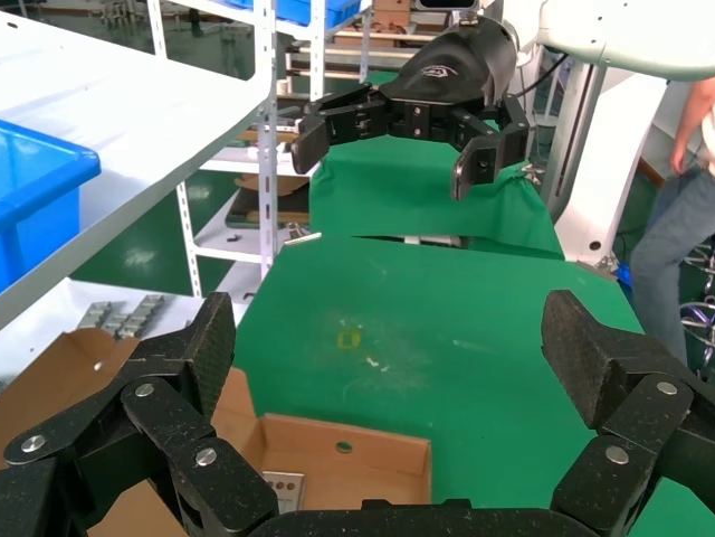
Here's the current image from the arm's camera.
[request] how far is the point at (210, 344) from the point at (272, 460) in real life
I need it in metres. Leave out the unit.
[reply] 0.419
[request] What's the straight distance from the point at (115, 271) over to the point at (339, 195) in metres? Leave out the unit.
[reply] 1.192
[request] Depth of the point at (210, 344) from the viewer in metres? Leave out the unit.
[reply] 0.128
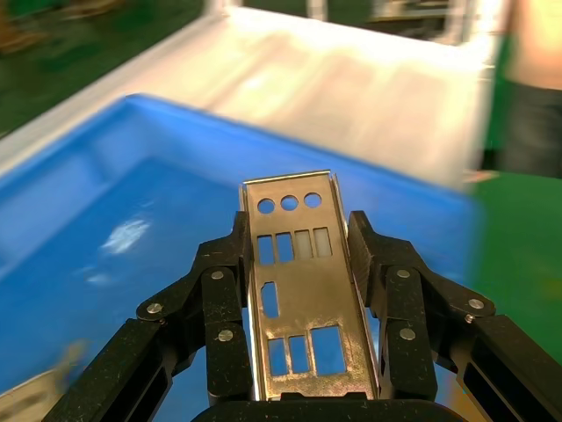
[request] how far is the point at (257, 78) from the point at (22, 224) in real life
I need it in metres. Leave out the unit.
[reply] 0.390
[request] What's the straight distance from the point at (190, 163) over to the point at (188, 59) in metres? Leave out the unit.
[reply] 0.295
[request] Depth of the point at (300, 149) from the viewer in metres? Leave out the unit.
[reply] 0.347
